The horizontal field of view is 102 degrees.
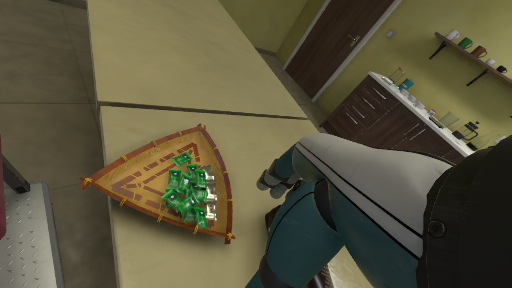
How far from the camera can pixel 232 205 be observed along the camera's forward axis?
41.9 centimetres

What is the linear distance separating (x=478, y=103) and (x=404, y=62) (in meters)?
0.873

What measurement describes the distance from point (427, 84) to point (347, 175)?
10.622 ft

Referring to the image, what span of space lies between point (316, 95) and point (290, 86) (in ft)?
1.454

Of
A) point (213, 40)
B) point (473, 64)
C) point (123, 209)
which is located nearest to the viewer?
point (123, 209)

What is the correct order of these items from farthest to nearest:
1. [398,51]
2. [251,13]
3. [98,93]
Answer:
[251,13] > [398,51] > [98,93]

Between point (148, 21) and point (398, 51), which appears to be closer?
point (148, 21)

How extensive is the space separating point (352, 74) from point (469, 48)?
120.5 centimetres

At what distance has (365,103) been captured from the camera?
2488 millimetres

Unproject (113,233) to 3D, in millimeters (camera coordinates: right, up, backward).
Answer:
(-220, -138, -325)

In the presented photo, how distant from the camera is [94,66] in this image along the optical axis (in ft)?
1.716

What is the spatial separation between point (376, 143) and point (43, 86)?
2.984 meters

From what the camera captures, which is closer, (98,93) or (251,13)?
(98,93)

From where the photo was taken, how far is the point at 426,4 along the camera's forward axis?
2426 mm

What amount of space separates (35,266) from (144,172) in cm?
71.6

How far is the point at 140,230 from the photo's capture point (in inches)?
13.40

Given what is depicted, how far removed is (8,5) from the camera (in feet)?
5.295

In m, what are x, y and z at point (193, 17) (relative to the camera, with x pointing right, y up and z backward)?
(-0.314, 0.635, -1.059)

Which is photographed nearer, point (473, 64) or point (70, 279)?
point (70, 279)

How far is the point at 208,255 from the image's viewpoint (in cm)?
36.6

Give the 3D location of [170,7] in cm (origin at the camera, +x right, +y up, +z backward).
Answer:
(-40.5, 64.6, -99.9)

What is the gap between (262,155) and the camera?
0.615 metres

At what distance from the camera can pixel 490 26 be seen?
83.13 inches
